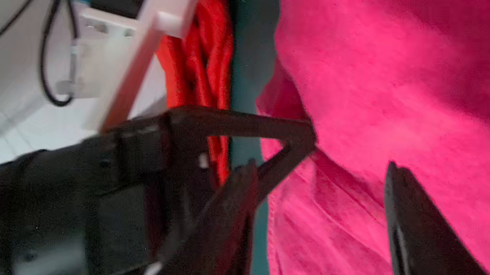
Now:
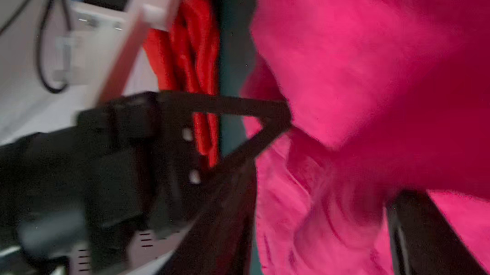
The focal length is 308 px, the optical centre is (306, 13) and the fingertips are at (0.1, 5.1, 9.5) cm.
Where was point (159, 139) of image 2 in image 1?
[172, 168]
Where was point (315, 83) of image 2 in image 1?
[345, 104]
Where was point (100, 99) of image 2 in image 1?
[109, 115]
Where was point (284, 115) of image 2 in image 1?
[309, 137]
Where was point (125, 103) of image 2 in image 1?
[135, 130]
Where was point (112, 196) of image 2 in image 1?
[118, 243]
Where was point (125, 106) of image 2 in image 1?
[135, 134]
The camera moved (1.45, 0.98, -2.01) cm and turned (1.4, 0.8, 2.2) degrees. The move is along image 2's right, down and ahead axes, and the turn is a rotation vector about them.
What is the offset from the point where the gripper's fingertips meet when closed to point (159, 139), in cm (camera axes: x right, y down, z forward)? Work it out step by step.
Same point in image 1: (172, 168)
Lens distortion: small
Corrected for the turn = (172, 168) rotated by (-1.4, -0.8, -2.2) degrees = (171, 184)
Shift in y = 184 - 139 = 45 px
Pixels from centre = 184 - 13 = 171 px
Depth = (focal length * move down - pixels from centre * move ahead) / shift = (308 * 0.98 - 171 * (-2.01)) / 45 = (301.84 - (-343.71)) / 45 = 645.55 / 45 = 14.3 cm
Right of the camera ~ -6.9 cm
Down from the camera ~ 5.5 cm
Offset = (right, down, depth) - fingertips = (-6.9, 5.5, 14.3) - (0.1, 5.1, 9.5) = (-7.0, 0.4, 4.8) cm
Between the fingers? no
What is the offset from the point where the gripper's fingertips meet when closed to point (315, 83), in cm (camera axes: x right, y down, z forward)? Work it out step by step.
Same point in image 1: (345, 104)
Lens distortion: small
Corrected for the turn = (345, 104) rotated by (-1.4, -0.8, -2.2) degrees = (345, 111)
Shift in x = 345 - 315 = 30 px
Pixels from centre = 345 - 306 = 39 px
Depth = (focal length * move right - pixels from centre * move ahead) / shift = (308 * 1.45 - 39 * (-2.01)) / 30 = (446.6 - (-78.39)) / 30 = 524.99 / 30 = 17.5 cm
Right of the camera ~ 0.5 cm
Down from the camera ~ 3.7 cm
Offset = (right, down, depth) - fingertips = (0.5, 3.7, 17.5) - (0.1, 5.1, 9.5) = (0.4, -1.4, 8.0) cm
Between the fingers? no
